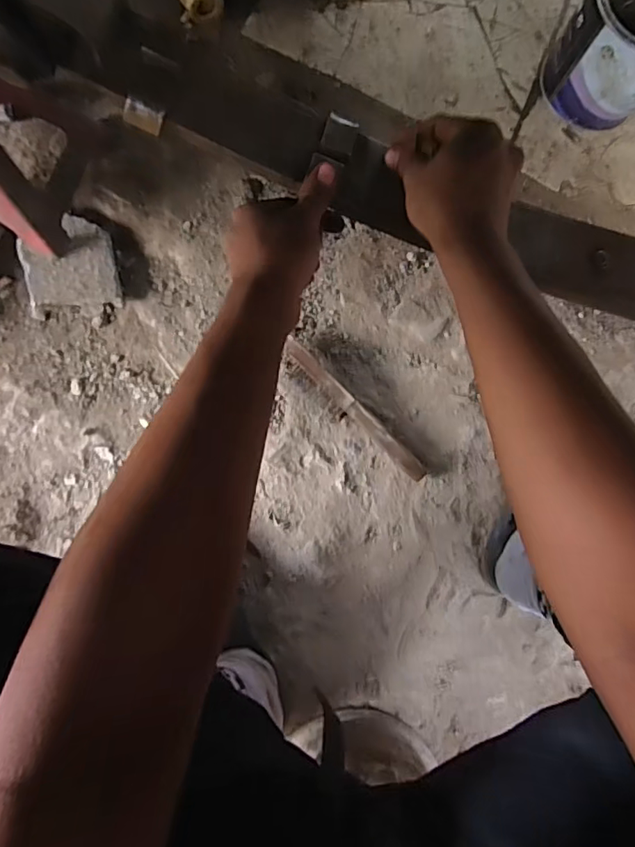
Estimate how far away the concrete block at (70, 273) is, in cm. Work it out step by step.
Edge pixels: (67, 214), (92, 317)
Real size ≈ 13.0 cm
Size in pixels = √((92 - 67)² + (317 - 214)²) = 106 px
Focal length ≈ 510 px
Depth = focal length · real size / size in pixels = 510 · 13.0 / 106 = 62.5 cm
